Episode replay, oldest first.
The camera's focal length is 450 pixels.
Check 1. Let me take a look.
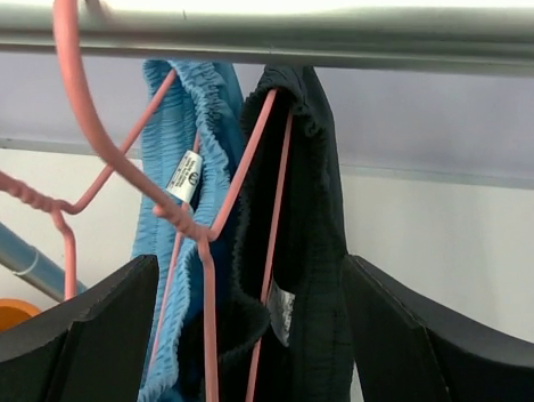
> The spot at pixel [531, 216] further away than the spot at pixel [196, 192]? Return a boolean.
True
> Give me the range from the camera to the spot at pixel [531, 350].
Approximately 2.9 inches.
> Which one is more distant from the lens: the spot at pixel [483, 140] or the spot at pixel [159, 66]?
The spot at pixel [483, 140].
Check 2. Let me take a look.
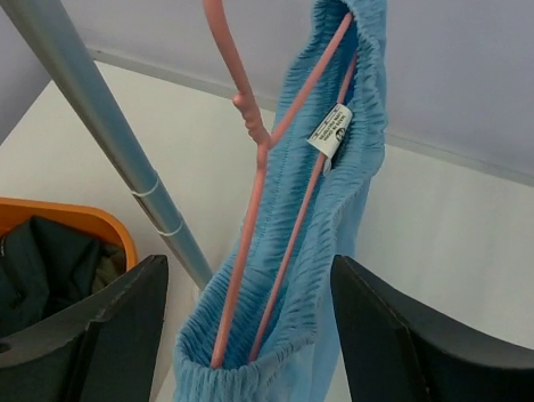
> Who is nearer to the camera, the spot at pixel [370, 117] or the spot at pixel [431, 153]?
The spot at pixel [370, 117].
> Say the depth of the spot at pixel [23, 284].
Approximately 18.3 inches.
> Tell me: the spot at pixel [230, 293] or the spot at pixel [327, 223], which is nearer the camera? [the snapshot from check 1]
The spot at pixel [230, 293].
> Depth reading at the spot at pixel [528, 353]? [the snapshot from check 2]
Approximately 2.8 inches.
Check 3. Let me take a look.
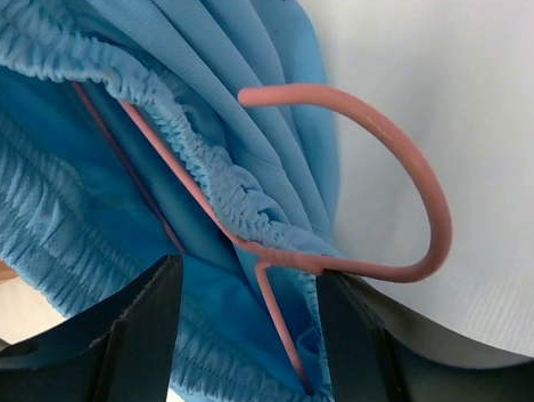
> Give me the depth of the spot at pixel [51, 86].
Approximately 7.3 inches.
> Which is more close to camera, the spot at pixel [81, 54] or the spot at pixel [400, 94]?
The spot at pixel [81, 54].
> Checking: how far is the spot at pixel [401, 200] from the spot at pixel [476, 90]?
Approximately 3.4 inches.
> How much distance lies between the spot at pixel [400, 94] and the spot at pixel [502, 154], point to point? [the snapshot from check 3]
Approximately 3.0 inches.
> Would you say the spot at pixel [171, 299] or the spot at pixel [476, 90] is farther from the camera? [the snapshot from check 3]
The spot at pixel [476, 90].
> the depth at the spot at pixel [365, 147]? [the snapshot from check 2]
Approximately 10.3 inches.
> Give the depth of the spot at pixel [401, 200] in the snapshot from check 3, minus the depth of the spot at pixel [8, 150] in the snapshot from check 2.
-16.5 inches.
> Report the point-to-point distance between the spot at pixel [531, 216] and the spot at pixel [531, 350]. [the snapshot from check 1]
Approximately 23.9 inches.
